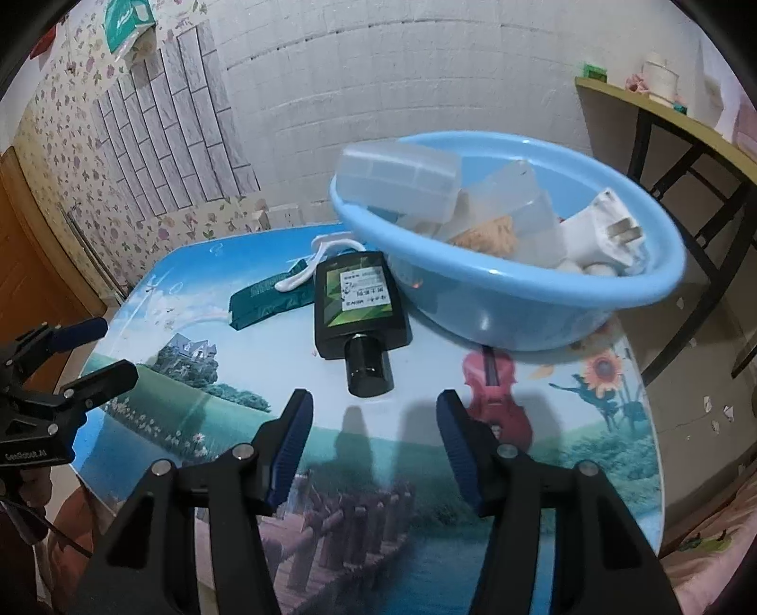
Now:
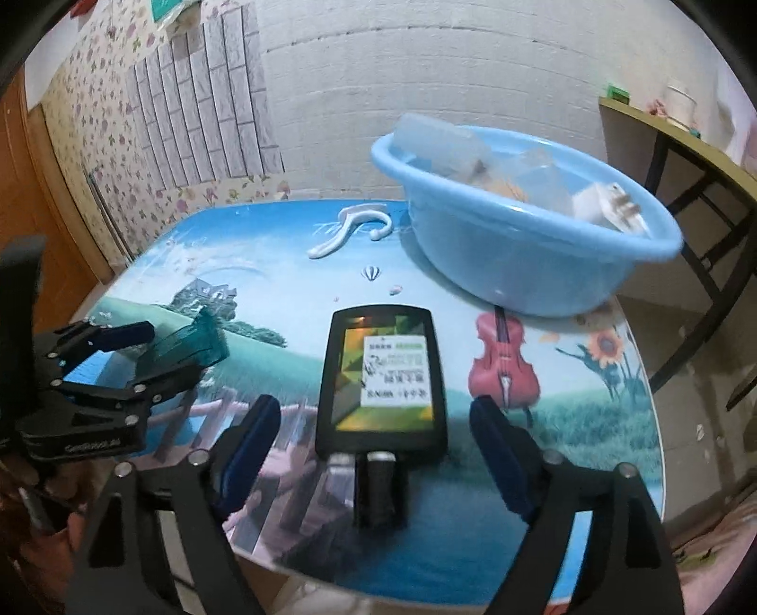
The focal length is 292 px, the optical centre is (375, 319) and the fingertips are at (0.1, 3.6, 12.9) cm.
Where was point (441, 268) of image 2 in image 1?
[422, 309]
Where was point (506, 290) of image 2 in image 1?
[492, 331]
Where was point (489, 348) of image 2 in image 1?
[477, 394]
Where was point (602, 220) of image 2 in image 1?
[597, 253]
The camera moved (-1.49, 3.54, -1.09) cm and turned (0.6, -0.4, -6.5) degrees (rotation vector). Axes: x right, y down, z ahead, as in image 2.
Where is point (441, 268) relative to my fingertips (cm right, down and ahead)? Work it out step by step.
In image 1: (422, 309)
Lens distortion: small
Without the rotation = (422, 309) rotated by (-0.6, 0.4, 6.5) degrees = (425, 318)
Disparity in y = 318 - 268 = 50 px
Pixels from centre = 318 - 319 = -1 px
Depth = (focal length * move down - pixels from centre * move ahead) / disparity = (292 * 3.54 - (-1) * (-1.09)) / 50 = (1033.68 - 1.09) / 50 = 1032.59 / 50 = 20.7 cm
Right of the camera ≈ 4.8 cm
Down from the camera ≈ -3.7 cm
From the fingertips = (right, down, depth) - fingertips = (4.8, -3.7, 20.7) - (0.1, 3.6, 12.9) = (4.7, -7.3, 7.8) cm
Would closing now pinch that exact spot? no
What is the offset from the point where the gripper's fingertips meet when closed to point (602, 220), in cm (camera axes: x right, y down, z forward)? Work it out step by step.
In image 1: (597, 253)
Lens distortion: too large to triangulate
Depth by eye ≈ 11.3 cm
Right of the camera ≈ 12.1 cm
Down from the camera ≈ -5.3 cm
From the fingertips = (right, down, depth) - fingertips = (12.1, -5.3, 11.3) - (0.1, 3.6, 12.9) = (12.0, -8.9, -1.6) cm
Would closing now pinch that exact spot? no
